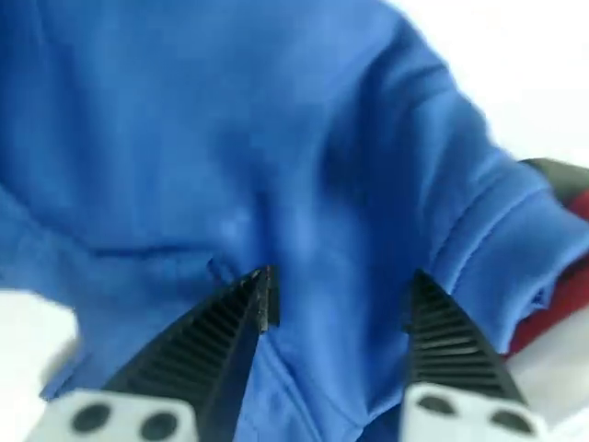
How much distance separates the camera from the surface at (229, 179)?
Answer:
13.9 cm.
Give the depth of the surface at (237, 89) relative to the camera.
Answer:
13.4 cm.
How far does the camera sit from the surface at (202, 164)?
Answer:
13.7 cm.
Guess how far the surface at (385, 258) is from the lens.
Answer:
14.6 cm.
